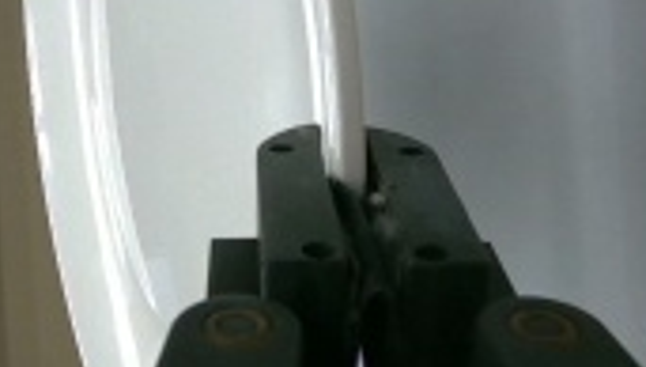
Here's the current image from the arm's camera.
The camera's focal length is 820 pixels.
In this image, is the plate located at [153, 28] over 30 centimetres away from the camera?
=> no
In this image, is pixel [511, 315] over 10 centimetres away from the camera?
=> no
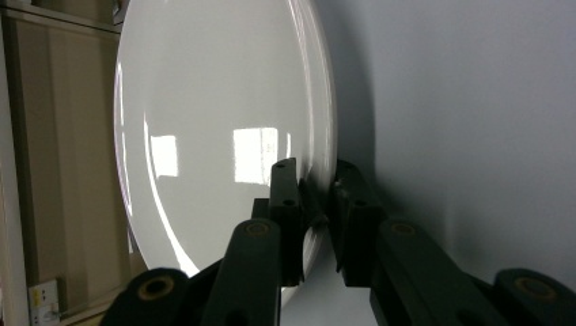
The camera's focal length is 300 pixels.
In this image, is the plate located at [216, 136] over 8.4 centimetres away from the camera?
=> yes
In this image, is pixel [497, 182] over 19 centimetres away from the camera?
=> no
